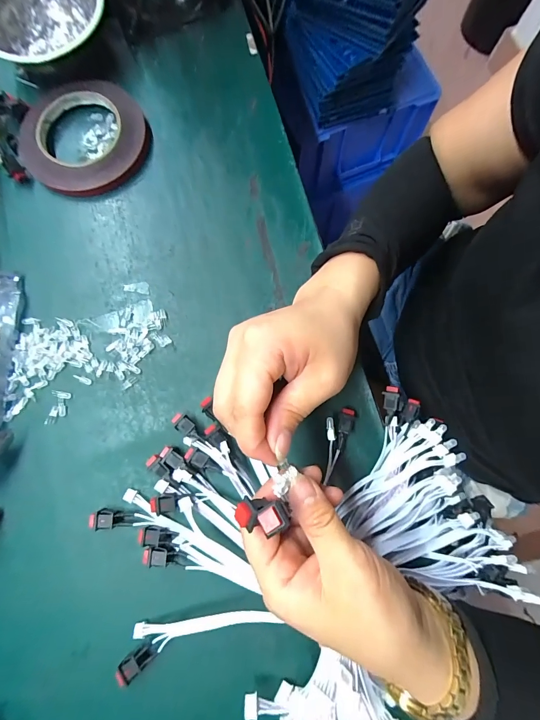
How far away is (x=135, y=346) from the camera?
286mm

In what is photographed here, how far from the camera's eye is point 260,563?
0.600 ft

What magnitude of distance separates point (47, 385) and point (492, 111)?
0.402 metres

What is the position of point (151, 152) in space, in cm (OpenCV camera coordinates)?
(-11.9, -20.8, 32.7)

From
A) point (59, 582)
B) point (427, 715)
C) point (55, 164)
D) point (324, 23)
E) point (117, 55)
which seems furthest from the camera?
point (324, 23)

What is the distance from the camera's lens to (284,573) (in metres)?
0.176

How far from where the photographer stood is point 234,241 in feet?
1.004

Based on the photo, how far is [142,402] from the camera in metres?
0.280

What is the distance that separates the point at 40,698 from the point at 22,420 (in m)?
0.203

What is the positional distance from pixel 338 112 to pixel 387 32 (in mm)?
144

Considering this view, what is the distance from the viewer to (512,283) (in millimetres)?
186

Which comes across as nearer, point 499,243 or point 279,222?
point 499,243

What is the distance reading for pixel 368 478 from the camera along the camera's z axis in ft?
0.849

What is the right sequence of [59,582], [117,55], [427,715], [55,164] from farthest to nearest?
[117,55] > [55,164] > [59,582] > [427,715]

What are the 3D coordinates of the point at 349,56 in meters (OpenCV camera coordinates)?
(0.142, -0.543, 0.582)

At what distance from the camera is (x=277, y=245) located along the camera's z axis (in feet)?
1.006

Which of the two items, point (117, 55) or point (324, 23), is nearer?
point (117, 55)

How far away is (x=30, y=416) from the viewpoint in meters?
0.276

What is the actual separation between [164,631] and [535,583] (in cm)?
90.0

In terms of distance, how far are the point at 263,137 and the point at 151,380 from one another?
0.874 ft

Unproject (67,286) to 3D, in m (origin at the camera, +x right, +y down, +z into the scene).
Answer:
(-0.186, -0.067, 0.300)

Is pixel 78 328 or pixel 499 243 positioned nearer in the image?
pixel 499 243

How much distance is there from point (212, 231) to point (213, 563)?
0.282 meters
